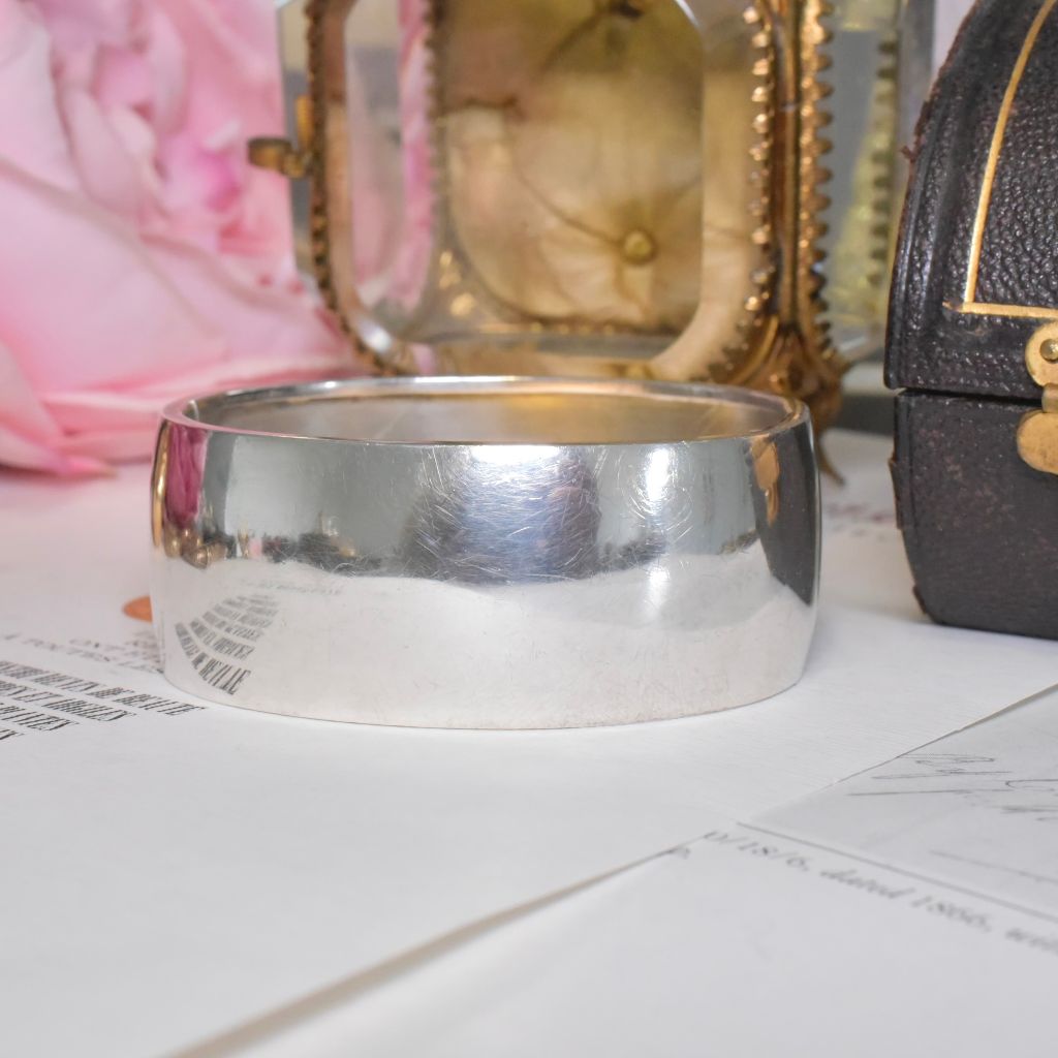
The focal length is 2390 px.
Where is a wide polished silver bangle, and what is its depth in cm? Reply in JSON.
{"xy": [485, 553], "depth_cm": 22.0}
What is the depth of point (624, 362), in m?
0.311
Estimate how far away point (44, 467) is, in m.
0.327
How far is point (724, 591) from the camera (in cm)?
22.6
